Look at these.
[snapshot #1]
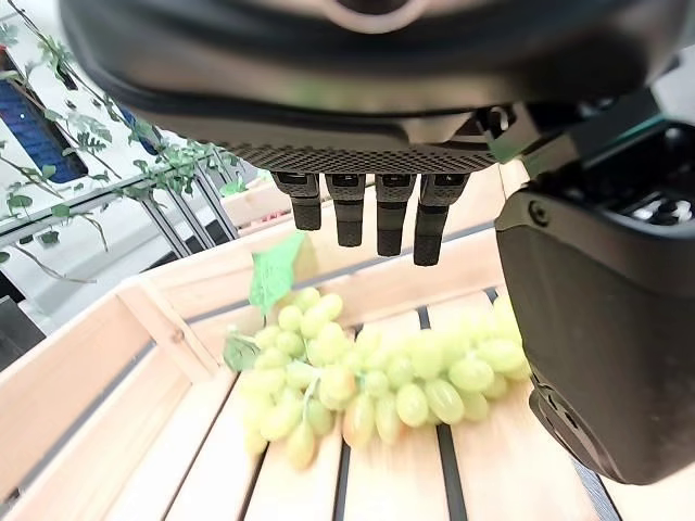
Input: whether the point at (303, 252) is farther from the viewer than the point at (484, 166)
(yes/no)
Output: yes
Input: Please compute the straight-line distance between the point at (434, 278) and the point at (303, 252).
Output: approximately 5.1 inches
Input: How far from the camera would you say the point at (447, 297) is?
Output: approximately 12.5 inches
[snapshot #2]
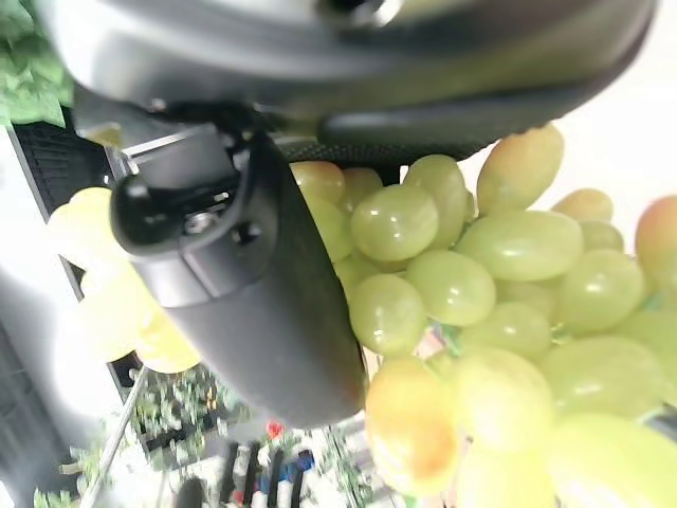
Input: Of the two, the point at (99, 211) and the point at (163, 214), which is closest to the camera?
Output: the point at (163, 214)
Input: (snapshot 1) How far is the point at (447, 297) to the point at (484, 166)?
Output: approximately 9.9 inches
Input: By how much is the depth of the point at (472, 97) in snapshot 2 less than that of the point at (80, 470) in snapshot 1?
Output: 8.0 inches
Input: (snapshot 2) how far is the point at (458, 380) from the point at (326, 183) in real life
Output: approximately 2.6 inches
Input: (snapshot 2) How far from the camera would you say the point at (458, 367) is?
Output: approximately 3.3 inches
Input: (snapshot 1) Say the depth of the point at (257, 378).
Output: approximately 10.2 inches
